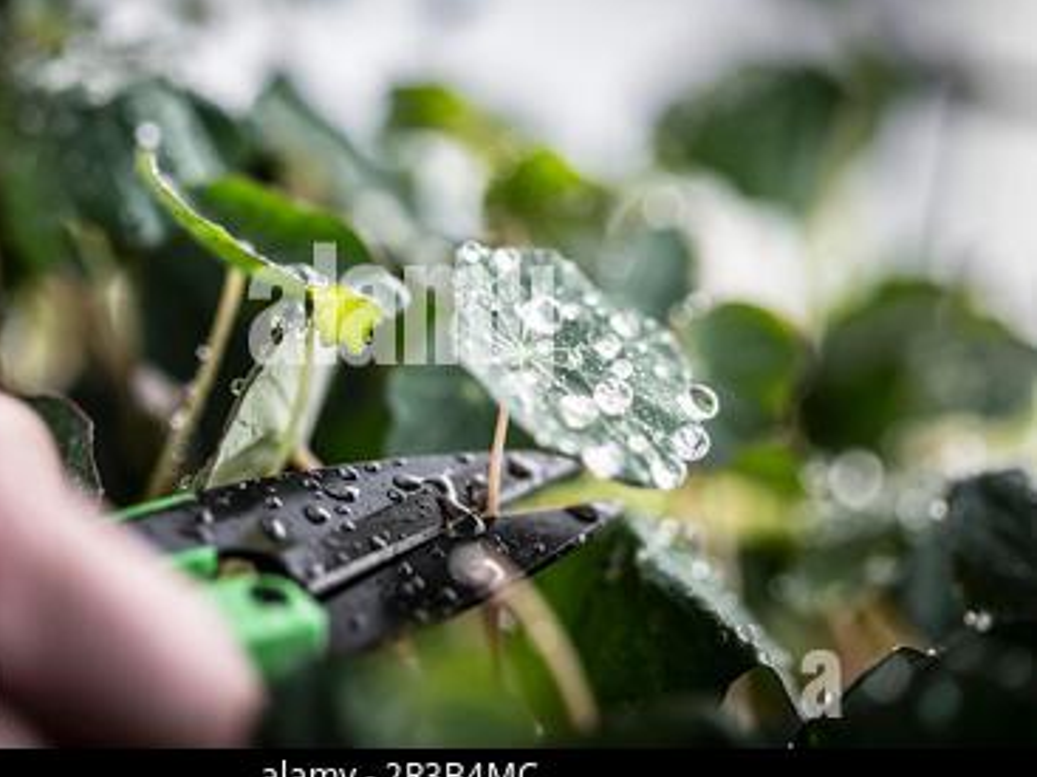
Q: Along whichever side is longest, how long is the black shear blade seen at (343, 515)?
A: The estimate for the length of the black shear blade seen at (343, 515) is 5.6 cm.
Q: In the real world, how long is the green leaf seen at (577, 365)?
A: The longest side of the green leaf seen at (577, 365) is approximately 4.1 cm.
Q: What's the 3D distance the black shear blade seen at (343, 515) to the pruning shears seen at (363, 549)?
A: Going straight from the black shear blade seen at (343, 515) to the pruning shears seen at (363, 549) covers 0.8 cm.
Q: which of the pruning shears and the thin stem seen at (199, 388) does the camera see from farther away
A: As for the pruning shears and the thin stem seen at (199, 388), the farther away is the thin stem.
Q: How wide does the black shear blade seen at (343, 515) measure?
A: For the black shear blade seen at (343, 515), the width is 1.4 cm.
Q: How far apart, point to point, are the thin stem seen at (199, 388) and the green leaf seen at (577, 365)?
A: In the real scene, the thin stem seen at (199, 388) and the green leaf seen at (577, 365) are separated by 7.3 cm, point to point.
